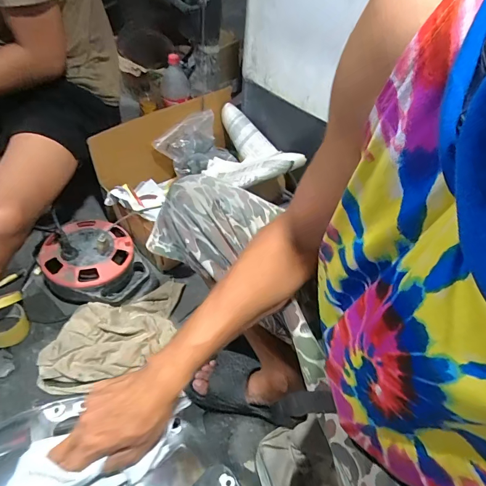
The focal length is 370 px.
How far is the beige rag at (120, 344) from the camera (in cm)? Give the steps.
Endpoints: (36, 364), (182, 293)
Real span ≈ 35.4 cm
Span in the image = √((182 - 36)² + (364 - 293)²) = 162 px
Depth = focal length · real span / span in the image = 370 · 35.4 / 162 = 80.9 cm
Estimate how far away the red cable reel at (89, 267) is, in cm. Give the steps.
Endpoints: (37, 264), (148, 264)
Real span ≈ 26.5 cm
Span in the image = 148 - 37 = 111 px
Depth = focal length · real span / span in the image = 370 · 26.5 / 111 = 88.3 cm
